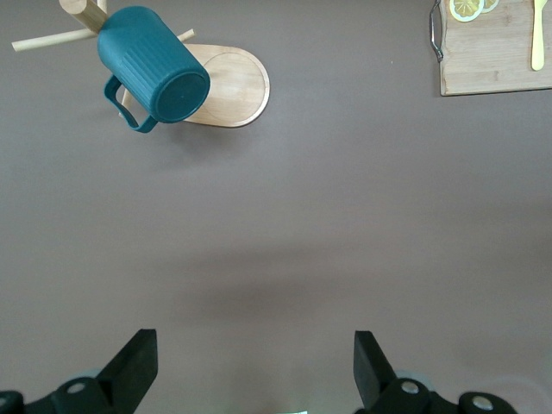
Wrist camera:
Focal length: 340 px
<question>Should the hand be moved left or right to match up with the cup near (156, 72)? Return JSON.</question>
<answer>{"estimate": "left"}</answer>
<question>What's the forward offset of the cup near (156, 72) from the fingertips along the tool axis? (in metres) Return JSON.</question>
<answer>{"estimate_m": 0.178}</answer>
